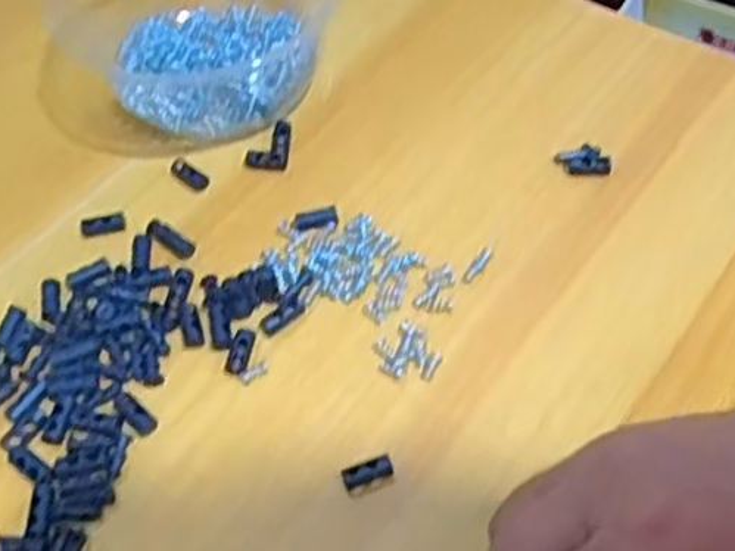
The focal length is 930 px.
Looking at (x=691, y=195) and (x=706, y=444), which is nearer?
(x=706, y=444)

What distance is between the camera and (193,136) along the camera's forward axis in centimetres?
43.6

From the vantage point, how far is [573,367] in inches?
13.96

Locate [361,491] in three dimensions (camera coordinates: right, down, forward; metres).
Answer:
(-0.002, 0.076, 0.329)

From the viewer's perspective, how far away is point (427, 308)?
372 millimetres

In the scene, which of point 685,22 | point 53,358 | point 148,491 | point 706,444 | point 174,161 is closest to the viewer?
point 706,444

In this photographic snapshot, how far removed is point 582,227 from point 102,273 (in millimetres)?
202

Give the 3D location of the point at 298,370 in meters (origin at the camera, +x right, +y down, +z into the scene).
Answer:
(-0.027, 0.037, 0.361)

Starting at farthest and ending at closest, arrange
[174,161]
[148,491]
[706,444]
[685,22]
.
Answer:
[685,22] → [174,161] → [148,491] → [706,444]

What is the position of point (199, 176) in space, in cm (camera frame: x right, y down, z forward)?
(-7.5, -4.5, 42.3)

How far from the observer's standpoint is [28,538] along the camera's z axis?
0.324 meters

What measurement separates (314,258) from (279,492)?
0.103 meters

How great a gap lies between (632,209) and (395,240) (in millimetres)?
103

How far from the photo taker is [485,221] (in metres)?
0.394

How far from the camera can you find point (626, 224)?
391 millimetres

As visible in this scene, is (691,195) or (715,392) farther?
(691,195)

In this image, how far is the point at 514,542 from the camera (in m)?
0.270

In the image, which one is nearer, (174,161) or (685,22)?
(174,161)

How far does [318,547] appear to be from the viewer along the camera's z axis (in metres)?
0.321

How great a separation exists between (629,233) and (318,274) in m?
0.132

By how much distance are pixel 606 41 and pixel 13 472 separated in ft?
1.053

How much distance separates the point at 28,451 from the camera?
0.346 m

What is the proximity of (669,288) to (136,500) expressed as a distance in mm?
221
